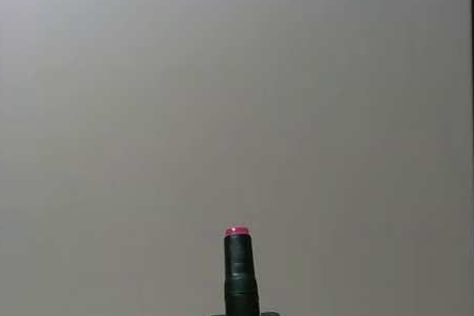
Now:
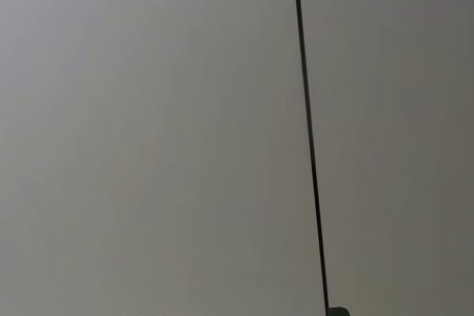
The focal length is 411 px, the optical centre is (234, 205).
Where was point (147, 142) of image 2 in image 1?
[283, 141]
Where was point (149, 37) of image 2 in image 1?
[298, 33]
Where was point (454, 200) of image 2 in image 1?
out of view
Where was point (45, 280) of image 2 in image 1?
[160, 278]
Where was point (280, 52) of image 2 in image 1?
[445, 44]
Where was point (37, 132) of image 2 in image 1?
[176, 127]
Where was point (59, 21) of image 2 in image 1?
[212, 20]
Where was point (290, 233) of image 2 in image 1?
[439, 254]
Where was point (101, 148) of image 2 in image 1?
[235, 145]
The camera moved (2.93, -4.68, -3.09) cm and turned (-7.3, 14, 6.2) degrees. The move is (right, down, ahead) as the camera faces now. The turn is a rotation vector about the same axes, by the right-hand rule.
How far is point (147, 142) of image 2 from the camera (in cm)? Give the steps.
Same point in image 1: (283, 141)
Lens distortion: small
Corrected for the turn = (283, 141) rotated by (7.3, -14, -6.2) degrees = (172, 86)
Disparity in y = 86 - 142 = -56 px
Pixels from centre = 86 - 205 = -119 px
Depth = (focal length * move down - pixels from centre * move ahead) / disparity = (411 * (-4.68) - (-119) * (-3.09)) / (-56) = (-1923.48 - 367.71) / (-56) = -2291.19 / (-56) = 40.9 cm
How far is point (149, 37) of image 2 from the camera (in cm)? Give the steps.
Same point in image 1: (298, 33)
Lens distortion: small
Corrected for the turn = (298, 33) rotated by (7.3, -14, -6.2) degrees = (175, -33)
Disparity in y = -33 - 37 = -70 px
Pixels from centre = -33 - 205 = -238 px
Depth = (focal length * move down - pixels from centre * move ahead) / disparity = (411 * (-4.68) - (-238) * (-3.09)) / (-70) = (-1923.48 - 735.42) / (-70) = -2658.9 / (-70) = 38.0 cm
